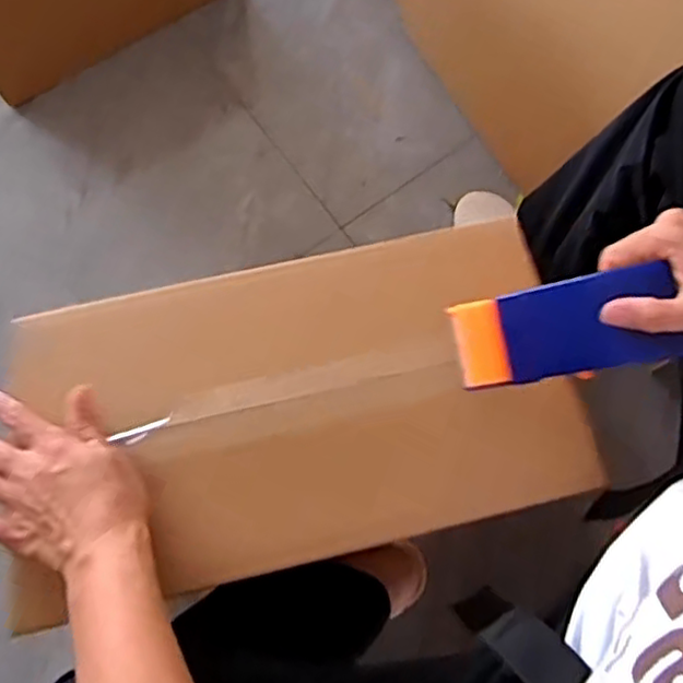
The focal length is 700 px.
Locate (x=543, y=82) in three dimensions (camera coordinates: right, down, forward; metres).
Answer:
(0.247, -0.321, 0.801)

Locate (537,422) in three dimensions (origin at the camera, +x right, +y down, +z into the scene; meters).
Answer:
(0.135, 0.045, 0.518)

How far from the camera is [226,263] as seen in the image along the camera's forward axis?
36.33 inches

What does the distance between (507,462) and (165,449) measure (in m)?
0.23

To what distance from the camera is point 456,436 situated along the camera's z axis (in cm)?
51.8

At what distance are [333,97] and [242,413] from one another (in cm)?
61.6

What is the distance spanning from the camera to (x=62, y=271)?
35.31 inches

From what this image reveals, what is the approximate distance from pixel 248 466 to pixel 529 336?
0.21 meters

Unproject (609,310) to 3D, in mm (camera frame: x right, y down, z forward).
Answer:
(161, -25, 434)

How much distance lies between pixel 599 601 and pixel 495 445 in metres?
0.10

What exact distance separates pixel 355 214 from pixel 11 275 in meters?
0.45

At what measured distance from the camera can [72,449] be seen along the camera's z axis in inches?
19.34

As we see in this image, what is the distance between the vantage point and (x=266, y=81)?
0.96 metres

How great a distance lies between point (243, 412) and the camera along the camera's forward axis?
51.6 cm

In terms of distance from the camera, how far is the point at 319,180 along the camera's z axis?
955 mm

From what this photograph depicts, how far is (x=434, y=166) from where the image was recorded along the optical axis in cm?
96.4

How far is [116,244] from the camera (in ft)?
3.01
